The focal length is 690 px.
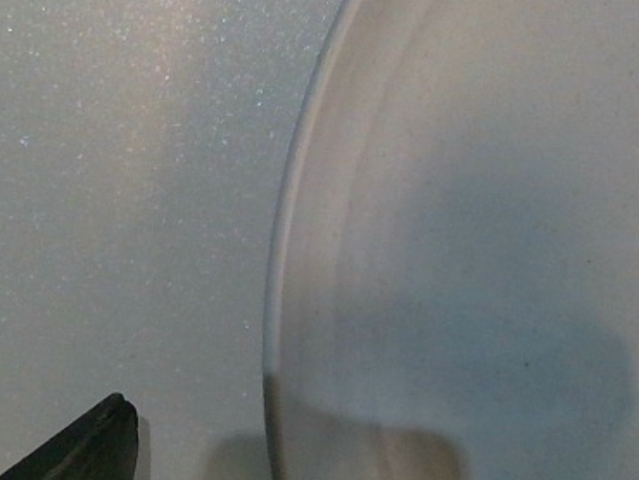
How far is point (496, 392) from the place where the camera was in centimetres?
10.9

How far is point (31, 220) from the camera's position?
0.107 metres

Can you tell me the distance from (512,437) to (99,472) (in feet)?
0.208

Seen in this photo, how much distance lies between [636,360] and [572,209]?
0.028 meters

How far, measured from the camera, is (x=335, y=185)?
10.3 centimetres

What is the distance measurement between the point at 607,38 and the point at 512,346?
0.052 meters

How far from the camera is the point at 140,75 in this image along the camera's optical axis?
0.357 feet

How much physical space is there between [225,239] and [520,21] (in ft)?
0.188

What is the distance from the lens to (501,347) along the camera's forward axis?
0.109m

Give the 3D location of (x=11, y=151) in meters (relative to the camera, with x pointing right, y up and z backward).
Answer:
(-0.046, 0.013, -0.107)

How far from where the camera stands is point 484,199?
108 millimetres

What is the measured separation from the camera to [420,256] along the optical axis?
107 millimetres

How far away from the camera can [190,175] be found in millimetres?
109

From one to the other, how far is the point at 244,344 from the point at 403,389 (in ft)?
0.086

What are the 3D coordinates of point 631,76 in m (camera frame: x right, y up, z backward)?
(0.051, 0.026, -0.111)

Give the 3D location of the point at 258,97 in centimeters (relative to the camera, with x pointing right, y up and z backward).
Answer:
(-0.9, 2.2, -11.0)

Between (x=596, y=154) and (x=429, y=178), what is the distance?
2.8 centimetres

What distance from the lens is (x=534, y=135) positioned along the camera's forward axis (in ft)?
0.358
